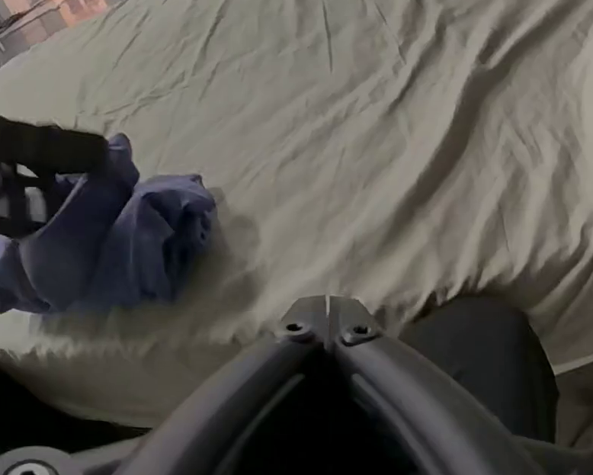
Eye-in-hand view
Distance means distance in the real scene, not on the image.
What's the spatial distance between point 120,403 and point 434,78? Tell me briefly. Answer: Around 0.425 m, point to point.
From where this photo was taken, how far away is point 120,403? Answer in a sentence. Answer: I'd estimate 0.373 m.
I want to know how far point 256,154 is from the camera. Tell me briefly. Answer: 0.406 m from the camera.
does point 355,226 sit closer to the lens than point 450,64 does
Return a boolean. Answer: True
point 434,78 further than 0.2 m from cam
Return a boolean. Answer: True
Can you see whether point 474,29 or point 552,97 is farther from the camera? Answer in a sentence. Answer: It would be point 474,29.
